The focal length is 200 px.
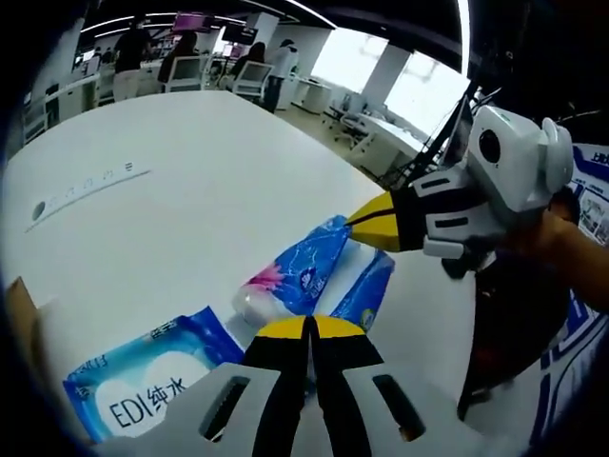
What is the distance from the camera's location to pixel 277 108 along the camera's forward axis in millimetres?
3404

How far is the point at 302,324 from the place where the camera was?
0.10 metres

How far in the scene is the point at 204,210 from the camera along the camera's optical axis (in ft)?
0.74

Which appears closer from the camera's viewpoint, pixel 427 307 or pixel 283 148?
pixel 427 307

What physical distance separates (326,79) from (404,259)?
210.92 inches

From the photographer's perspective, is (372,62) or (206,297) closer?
(206,297)

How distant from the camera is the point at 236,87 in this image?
208.9 centimetres

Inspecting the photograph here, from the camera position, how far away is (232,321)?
0.499ft

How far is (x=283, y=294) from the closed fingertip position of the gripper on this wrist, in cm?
1.7

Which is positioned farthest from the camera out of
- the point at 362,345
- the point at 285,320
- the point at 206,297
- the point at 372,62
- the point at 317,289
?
the point at 372,62

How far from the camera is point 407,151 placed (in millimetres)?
1540

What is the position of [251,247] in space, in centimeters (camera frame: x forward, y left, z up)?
(21.7, 6.7, -2.3)

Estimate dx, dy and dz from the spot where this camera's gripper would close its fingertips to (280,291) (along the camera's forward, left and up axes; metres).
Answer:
(0.002, 0.018, 0.008)

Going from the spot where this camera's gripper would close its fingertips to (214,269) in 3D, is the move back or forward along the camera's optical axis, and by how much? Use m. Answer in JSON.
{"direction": "forward", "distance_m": 0.056}

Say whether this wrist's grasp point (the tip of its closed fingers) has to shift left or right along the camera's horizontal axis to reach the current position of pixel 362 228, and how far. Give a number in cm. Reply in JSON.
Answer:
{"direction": "right", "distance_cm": 4.2}

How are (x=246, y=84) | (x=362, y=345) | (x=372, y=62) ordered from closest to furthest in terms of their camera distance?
(x=362, y=345) → (x=246, y=84) → (x=372, y=62)

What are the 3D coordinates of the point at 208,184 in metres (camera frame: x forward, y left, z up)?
(0.260, 0.148, 0.061)

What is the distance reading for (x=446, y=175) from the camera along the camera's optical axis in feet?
0.46

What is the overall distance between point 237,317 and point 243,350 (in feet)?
0.17

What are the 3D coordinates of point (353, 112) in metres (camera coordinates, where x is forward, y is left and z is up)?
(3.202, -0.766, 2.068)

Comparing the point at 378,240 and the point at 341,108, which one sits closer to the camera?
the point at 378,240

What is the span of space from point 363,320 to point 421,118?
464.2 centimetres

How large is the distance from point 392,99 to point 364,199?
4.52 m

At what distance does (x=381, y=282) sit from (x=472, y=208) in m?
0.09

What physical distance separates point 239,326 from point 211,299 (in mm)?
36

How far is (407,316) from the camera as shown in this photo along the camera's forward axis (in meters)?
0.23

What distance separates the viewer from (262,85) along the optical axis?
2344 millimetres
